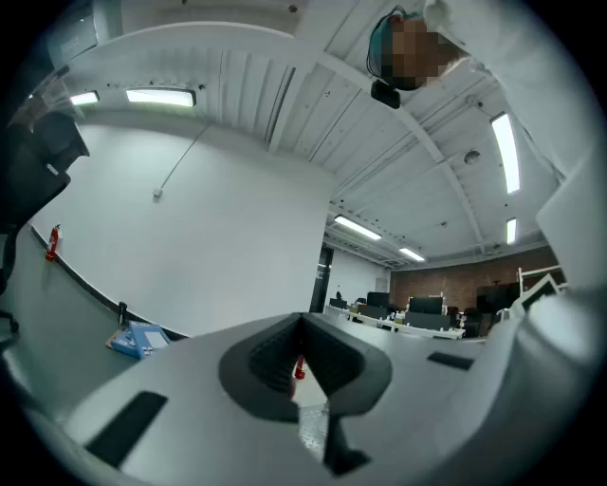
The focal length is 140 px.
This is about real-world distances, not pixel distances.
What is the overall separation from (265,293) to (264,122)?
2.019 m

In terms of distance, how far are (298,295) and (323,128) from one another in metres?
1.952

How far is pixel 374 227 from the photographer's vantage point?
3255mm

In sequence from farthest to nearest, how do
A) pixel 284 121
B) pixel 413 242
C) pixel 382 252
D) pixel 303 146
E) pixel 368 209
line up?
pixel 382 252 → pixel 413 242 → pixel 368 209 → pixel 303 146 → pixel 284 121

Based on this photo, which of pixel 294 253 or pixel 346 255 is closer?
pixel 294 253

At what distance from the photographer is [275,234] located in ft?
4.905

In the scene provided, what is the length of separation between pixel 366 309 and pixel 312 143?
3.327 meters

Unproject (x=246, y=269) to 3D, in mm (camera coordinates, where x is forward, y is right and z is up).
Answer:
(1310, -556, -243)

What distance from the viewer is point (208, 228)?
1226 mm

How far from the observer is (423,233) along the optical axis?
9.796 feet

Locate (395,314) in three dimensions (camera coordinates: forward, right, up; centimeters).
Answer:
(259.8, 195.3, -152.4)

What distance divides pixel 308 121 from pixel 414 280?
19.159 feet

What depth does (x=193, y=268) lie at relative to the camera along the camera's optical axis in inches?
43.64

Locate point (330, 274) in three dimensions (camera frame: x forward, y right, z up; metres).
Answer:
(4.506, 0.849, -0.996)

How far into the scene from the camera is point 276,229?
1513 mm

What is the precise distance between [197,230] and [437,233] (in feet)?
14.980

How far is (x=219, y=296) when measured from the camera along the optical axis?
1.161 m

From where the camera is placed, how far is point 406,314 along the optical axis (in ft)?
6.824

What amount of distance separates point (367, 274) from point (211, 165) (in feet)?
17.970

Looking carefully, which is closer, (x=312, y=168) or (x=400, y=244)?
(x=312, y=168)

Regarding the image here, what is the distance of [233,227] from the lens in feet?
4.368

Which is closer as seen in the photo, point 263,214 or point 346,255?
point 263,214

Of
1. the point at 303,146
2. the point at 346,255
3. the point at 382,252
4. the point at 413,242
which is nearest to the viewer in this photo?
the point at 303,146
